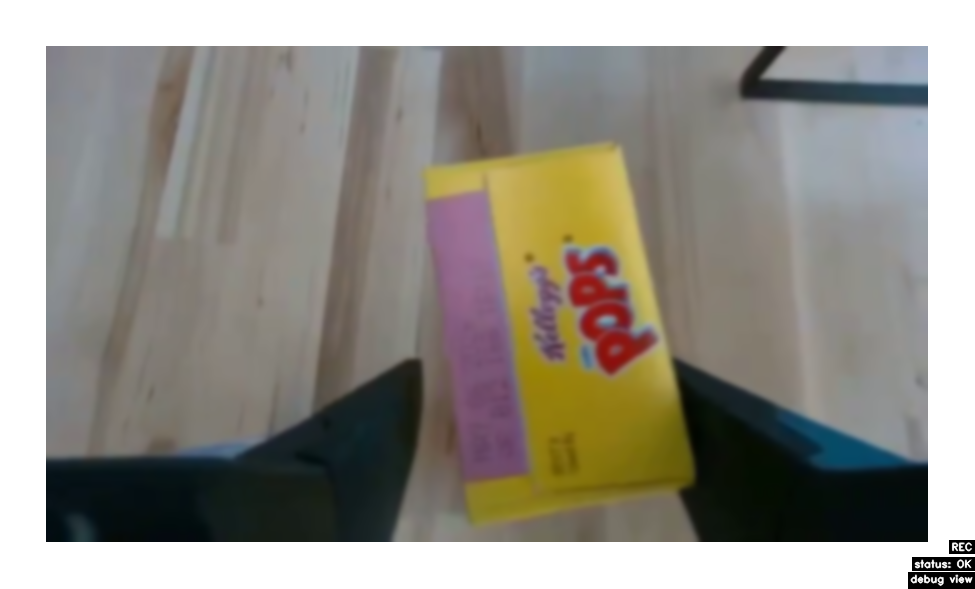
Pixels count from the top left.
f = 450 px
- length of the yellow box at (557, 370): 0.074m
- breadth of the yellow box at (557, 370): 0.043m
